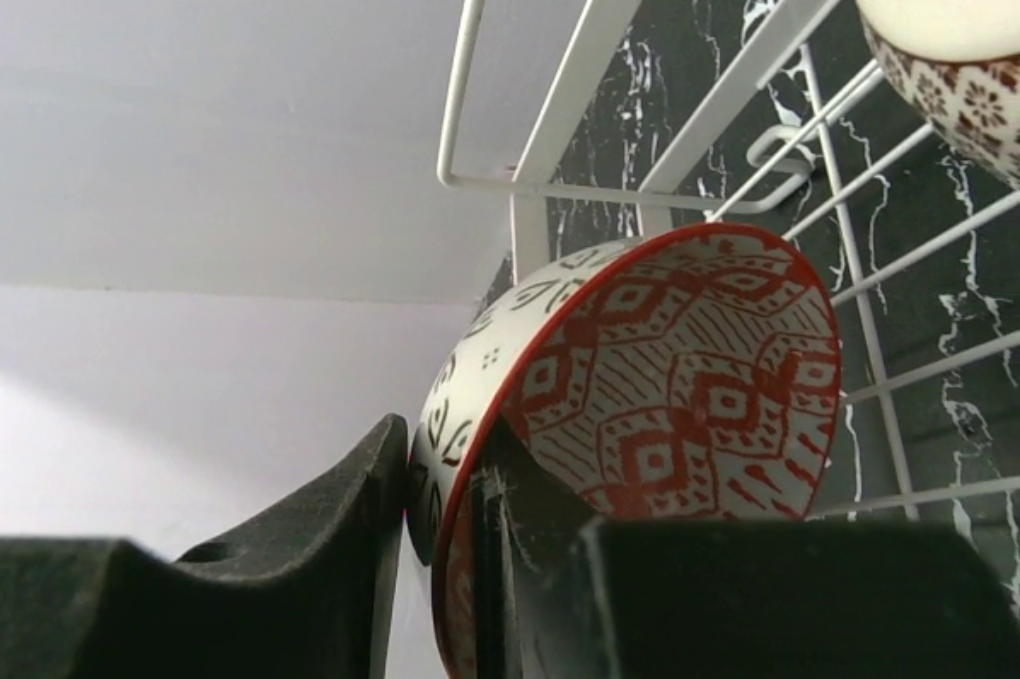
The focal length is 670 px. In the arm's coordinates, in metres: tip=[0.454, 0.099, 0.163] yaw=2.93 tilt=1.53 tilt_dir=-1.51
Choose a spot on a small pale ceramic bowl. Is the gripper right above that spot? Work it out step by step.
Small pale ceramic bowl: at (662, 369)
Going straight down, the gripper lands at: (998, 450)
Gap right in the image ≈ -0.012 m
Gap up in the image ≈ 0.022 m
Image right, in the arm's axes = (cos(yaw), sin(yaw)) = (cos(2.93), sin(2.93)) = (-0.978, 0.210)
Image up, in the arm's axes = (-sin(yaw), cos(yaw)) = (-0.210, -0.978)
Move = gap right × image right + gap up × image up = -0.012 × (-0.978, 0.210) + 0.022 × (-0.210, -0.978) = (0.007, -0.024) m
Goal = tip + move = (0.454, 0.099) + (0.007, -0.024) = (0.461, 0.075) m
Distance to move = √(0.007² + (-0.024)²) = 0.025 m
Lined up (within 0.02 m)? 0.025 ≥ 0.02, so no
